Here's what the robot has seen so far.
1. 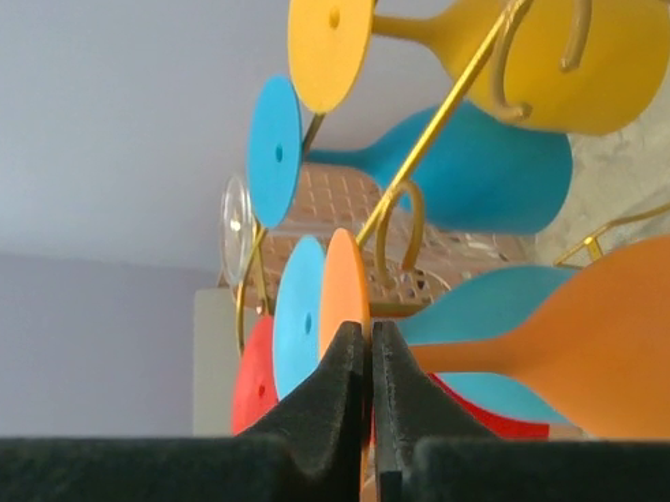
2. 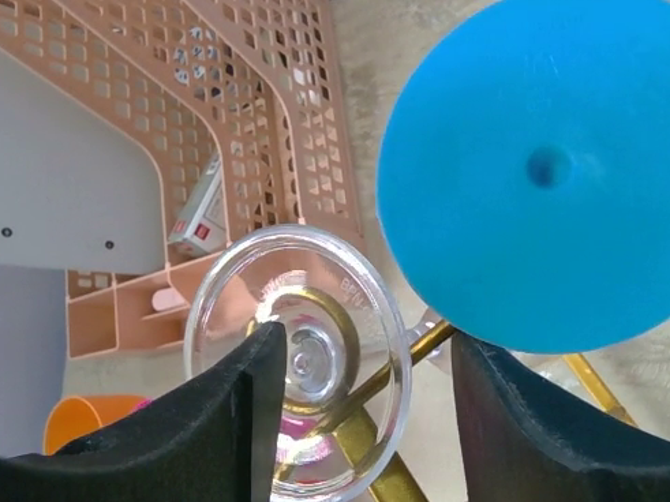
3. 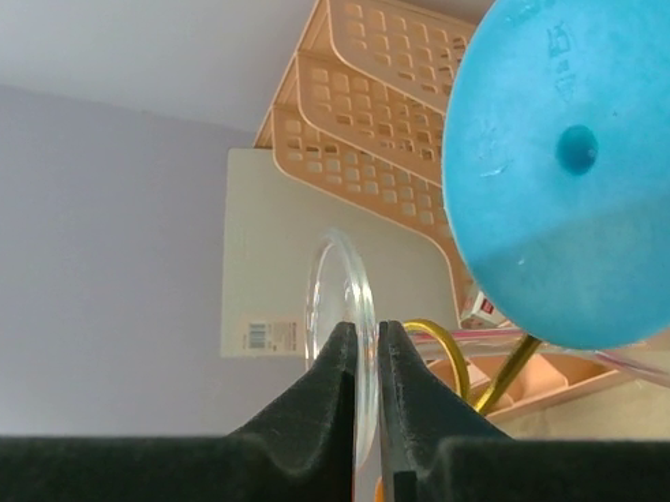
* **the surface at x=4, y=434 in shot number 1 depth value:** 799 mm
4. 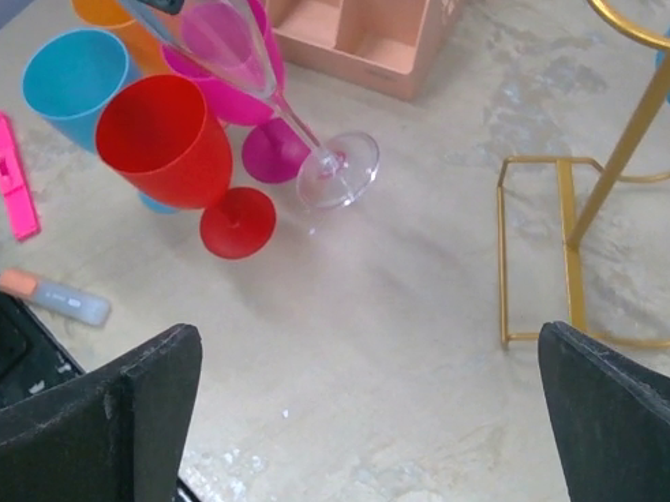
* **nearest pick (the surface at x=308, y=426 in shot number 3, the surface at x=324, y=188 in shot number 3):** the surface at x=308, y=426 in shot number 3
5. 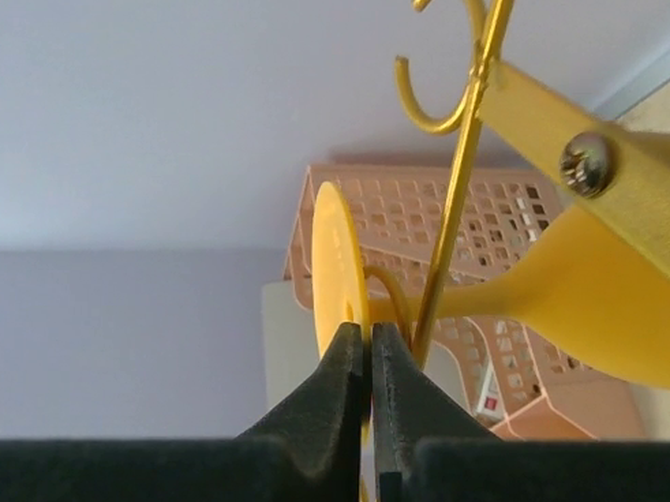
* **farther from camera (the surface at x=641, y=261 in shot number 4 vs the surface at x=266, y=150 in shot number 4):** the surface at x=266, y=150 in shot number 4
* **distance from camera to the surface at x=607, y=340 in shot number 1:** 149 mm
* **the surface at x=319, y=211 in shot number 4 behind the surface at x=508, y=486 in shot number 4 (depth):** 119 mm
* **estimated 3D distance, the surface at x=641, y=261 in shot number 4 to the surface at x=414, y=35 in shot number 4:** 305 mm
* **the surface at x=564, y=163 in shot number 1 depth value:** 329 mm
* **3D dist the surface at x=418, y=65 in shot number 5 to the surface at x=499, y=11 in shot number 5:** 387 mm
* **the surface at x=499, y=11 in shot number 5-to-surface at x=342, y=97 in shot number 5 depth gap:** 412 mm
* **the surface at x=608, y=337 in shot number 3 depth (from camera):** 100 mm
